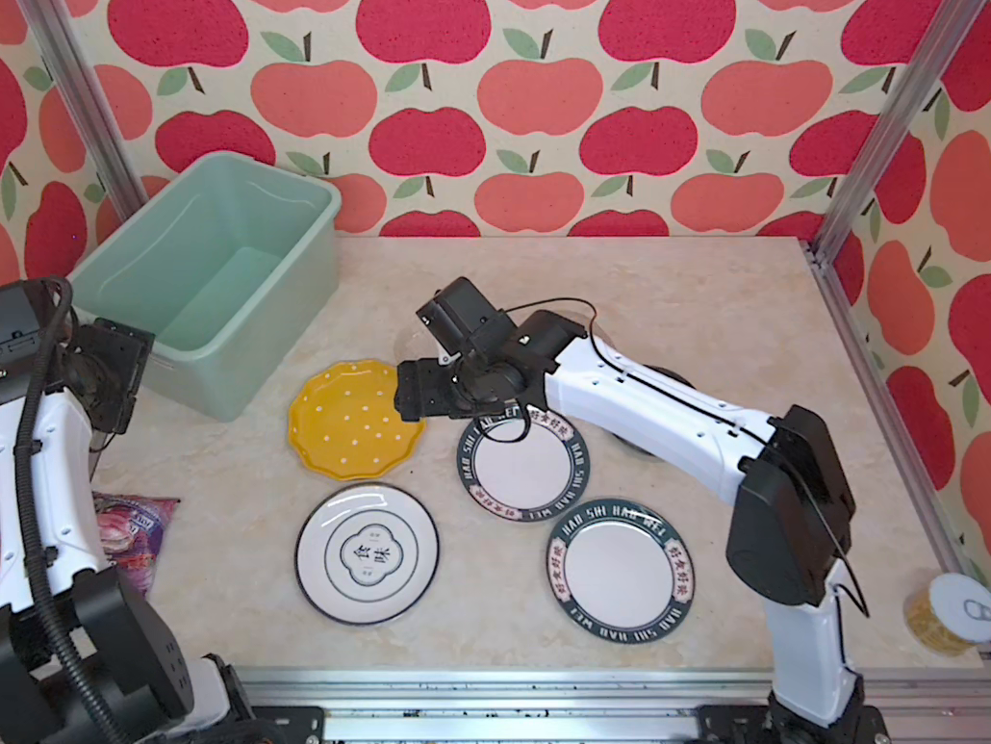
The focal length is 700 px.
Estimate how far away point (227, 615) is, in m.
0.843
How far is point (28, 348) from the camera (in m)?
0.604
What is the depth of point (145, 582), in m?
0.858
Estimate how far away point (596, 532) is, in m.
0.904
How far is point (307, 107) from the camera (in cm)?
106.6
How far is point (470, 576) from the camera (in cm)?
88.3
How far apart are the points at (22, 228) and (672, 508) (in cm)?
92.2
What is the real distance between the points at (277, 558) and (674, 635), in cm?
49.0
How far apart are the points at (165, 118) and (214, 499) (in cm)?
57.8
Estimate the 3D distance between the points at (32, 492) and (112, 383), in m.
0.242
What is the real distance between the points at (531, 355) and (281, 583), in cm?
47.6
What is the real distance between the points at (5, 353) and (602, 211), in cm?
92.8
